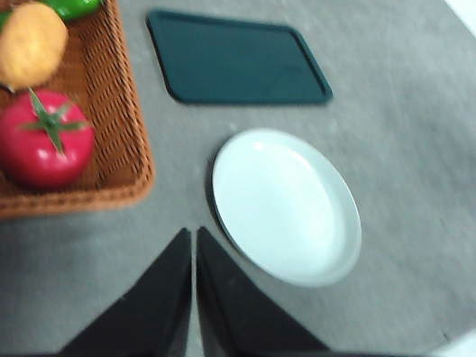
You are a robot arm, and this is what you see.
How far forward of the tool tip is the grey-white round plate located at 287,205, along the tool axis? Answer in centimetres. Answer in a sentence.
The forward offset of the grey-white round plate located at 287,205 from the gripper's fingertips along the approach axis is 31.0 cm.

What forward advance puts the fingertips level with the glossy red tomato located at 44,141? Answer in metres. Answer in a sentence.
Measured along the approach axis, the fingertips are short of the glossy red tomato located at 44,141 by 0.190 m.

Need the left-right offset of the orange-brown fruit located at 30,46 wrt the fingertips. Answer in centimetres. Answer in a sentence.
The lateral shift required before the jaws line up with the orange-brown fruit located at 30,46 is 14.7 cm to the left.

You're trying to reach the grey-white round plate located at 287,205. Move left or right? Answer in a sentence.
Relative to the end effector, the grey-white round plate located at 287,205 falls on the right.

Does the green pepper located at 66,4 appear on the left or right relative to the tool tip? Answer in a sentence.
To bring the tool in line with the green pepper located at 66,4, nudge it left.

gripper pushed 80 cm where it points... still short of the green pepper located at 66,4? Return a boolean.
False

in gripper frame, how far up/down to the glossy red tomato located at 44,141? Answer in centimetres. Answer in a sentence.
The TCP, moving up or down in gripper coordinates to center on the glossy red tomato located at 44,141, needs to go 4.0 cm down.

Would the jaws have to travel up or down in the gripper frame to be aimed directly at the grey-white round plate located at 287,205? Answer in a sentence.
In the gripper frame, pointing straight at the grey-white round plate located at 287,205 requires the gripper to move down.

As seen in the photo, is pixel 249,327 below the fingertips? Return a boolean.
True.

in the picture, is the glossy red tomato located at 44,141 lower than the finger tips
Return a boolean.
False.

